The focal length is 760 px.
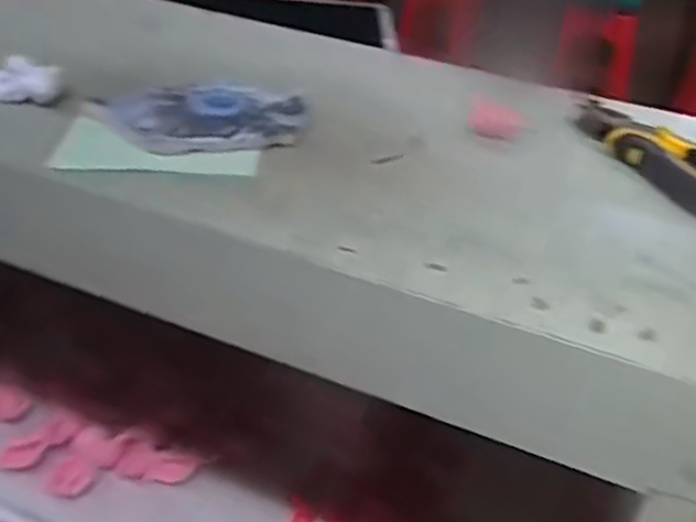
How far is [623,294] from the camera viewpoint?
31.0 centimetres

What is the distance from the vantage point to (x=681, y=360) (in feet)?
0.905

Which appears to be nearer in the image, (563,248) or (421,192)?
(563,248)

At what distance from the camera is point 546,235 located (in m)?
0.344

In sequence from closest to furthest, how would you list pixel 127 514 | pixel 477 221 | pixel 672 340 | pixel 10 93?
pixel 672 340
pixel 477 221
pixel 10 93
pixel 127 514

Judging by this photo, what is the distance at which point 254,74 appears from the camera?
0.665 metres

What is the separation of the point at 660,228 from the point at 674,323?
7.3cm

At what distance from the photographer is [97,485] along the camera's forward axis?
0.569 metres

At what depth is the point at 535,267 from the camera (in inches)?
12.69

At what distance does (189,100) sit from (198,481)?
287mm

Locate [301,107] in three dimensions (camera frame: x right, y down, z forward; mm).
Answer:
(-27, -91, 455)

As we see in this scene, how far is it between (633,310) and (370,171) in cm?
15.2

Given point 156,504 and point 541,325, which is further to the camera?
point 156,504

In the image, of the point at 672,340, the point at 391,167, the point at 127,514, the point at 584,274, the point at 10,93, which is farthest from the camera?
the point at 127,514

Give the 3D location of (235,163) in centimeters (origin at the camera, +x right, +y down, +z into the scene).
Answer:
(-5.6, -4.9, 38.8)

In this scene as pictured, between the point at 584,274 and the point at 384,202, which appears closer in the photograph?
the point at 584,274

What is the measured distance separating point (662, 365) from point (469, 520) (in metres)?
0.334

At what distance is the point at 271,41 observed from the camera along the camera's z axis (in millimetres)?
667

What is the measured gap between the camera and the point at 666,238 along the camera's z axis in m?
0.345

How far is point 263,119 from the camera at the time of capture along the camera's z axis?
42.2cm

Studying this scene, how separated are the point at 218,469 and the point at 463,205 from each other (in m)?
0.319

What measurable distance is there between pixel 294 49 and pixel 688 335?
19.72 inches

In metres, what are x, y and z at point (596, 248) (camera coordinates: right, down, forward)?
(0.112, -0.006, 0.336)
